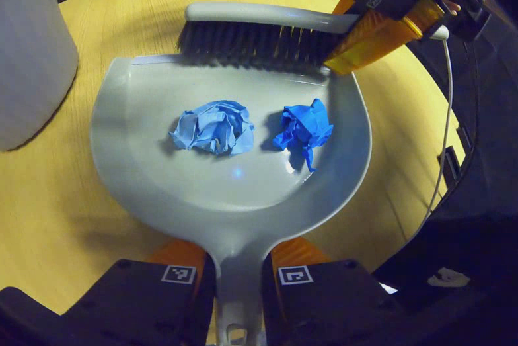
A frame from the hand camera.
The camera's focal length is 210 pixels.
(1) In screen terms, is the dustpan at (230, 183) up or down from the dark wad at (303, 126)? Return JSON.
Solution: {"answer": "down"}
(2) In this image, would the pale wad at (213, 128) be right or left of the dark wad at (303, 126)? Return JSON.
Solution: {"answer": "left"}
(3) Does the dustpan at (230, 183) need to move down or up in the image so that it reaches the pale wad at (213, 128)? Return JSON.
Solution: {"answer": "up"}
(4) With the gripper fingers opening to 4cm, is the pale wad at (213, 128) narrow enough to fit between them? Return JSON.
Solution: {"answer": false}
